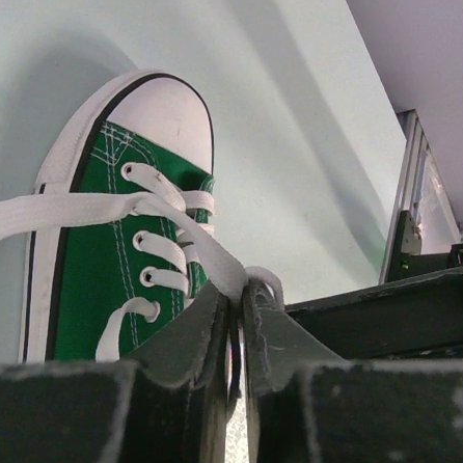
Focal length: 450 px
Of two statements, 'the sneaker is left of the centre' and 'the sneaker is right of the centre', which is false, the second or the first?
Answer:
the second
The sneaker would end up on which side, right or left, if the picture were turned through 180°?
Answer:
right
